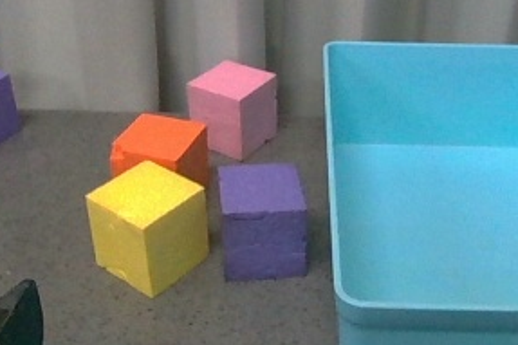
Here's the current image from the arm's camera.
**Question:** Can I get the width of the yellow foam cube (metres)? Digits only.
**Answer:** 0.094

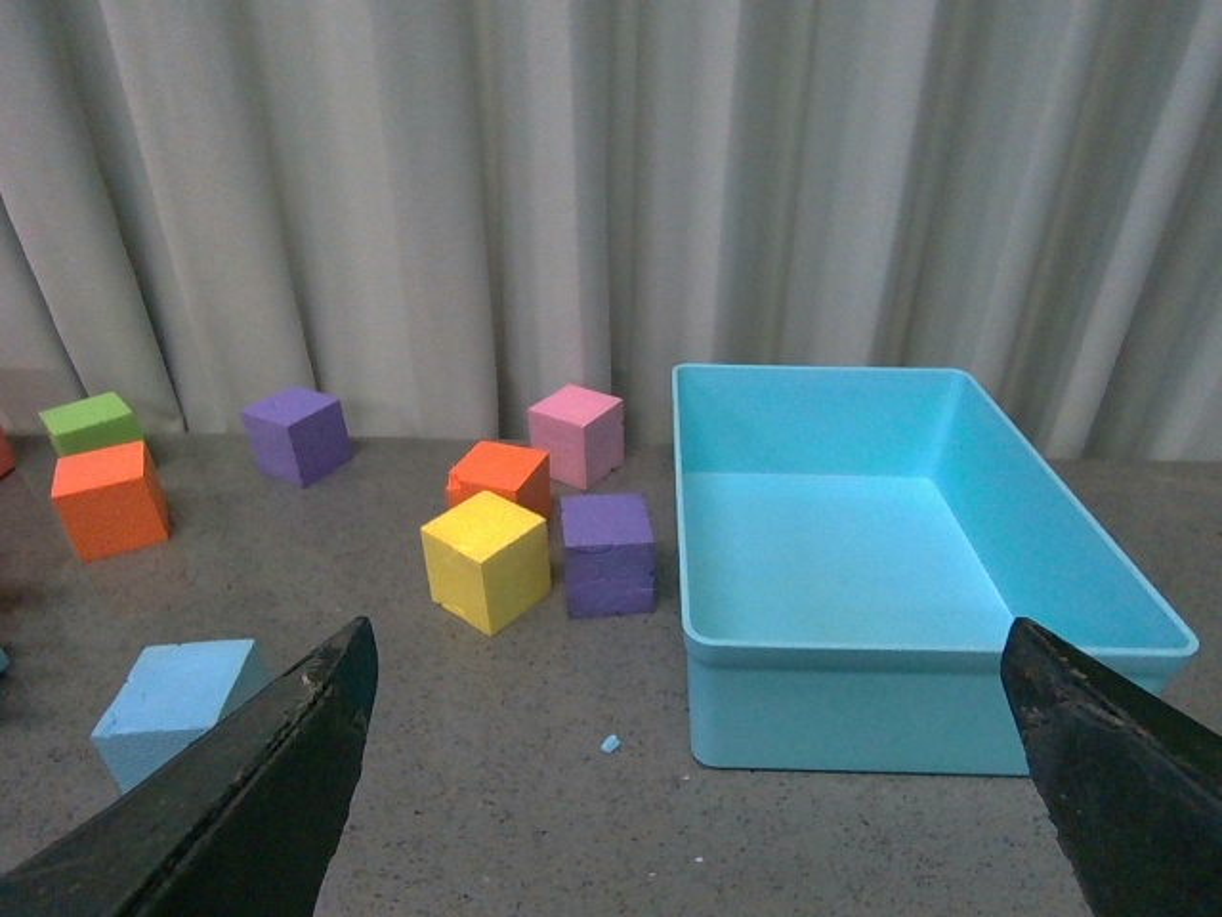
**Question:** Can I get the width of the turquoise plastic bin (metres)? Digits only.
**Answer:** 0.279

